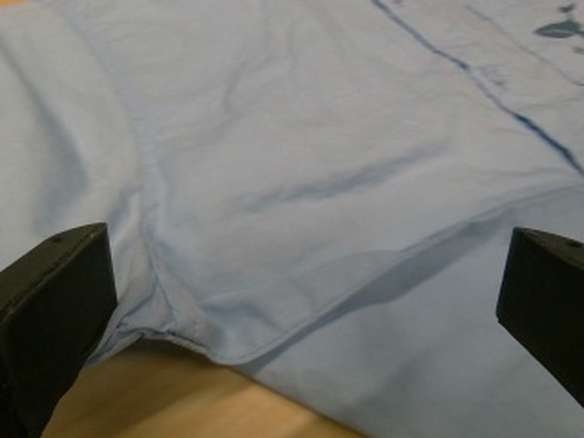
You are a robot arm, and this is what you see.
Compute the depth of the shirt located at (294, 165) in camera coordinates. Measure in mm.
154 mm.
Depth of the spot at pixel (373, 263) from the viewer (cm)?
13.5 cm.
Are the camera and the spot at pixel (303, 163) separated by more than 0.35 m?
No.
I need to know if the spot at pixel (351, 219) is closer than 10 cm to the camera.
No.
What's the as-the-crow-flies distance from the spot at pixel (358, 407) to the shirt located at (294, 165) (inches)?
3.4 in.
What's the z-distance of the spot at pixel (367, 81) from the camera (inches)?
7.4 in.
